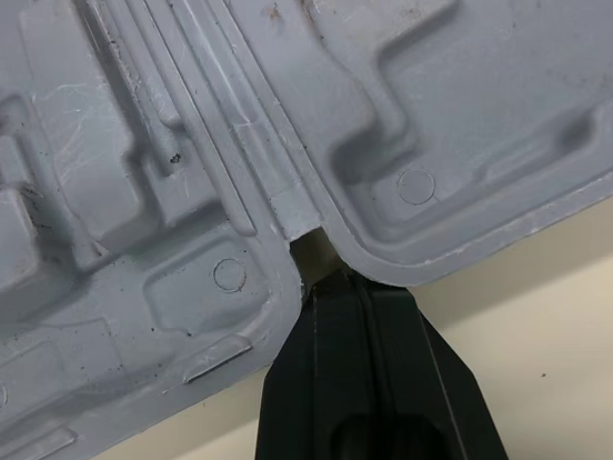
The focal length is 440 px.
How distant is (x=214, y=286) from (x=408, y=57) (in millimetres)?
69

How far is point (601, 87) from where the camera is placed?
87 mm

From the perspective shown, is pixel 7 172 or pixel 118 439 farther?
pixel 7 172

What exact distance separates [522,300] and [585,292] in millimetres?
14

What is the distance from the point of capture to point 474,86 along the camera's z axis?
93 millimetres

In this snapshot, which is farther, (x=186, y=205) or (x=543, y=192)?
(x=186, y=205)

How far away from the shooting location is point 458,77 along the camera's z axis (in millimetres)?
94

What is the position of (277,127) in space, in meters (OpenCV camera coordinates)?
(-0.006, -0.022, 0.092)

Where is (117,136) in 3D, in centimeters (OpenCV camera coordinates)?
(-4.3, -2.1, 10.0)

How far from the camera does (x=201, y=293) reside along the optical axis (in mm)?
105

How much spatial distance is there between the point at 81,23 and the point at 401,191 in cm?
8.8

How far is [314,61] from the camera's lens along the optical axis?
94 millimetres

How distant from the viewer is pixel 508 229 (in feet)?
0.253

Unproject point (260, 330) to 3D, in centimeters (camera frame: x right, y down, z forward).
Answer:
(-0.9, 2.0, 8.4)

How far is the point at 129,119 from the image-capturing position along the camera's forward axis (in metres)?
0.102

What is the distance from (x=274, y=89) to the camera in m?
0.095

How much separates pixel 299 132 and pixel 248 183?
1.5cm

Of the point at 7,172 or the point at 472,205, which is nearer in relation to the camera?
the point at 472,205

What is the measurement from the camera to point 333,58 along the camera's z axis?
95 millimetres
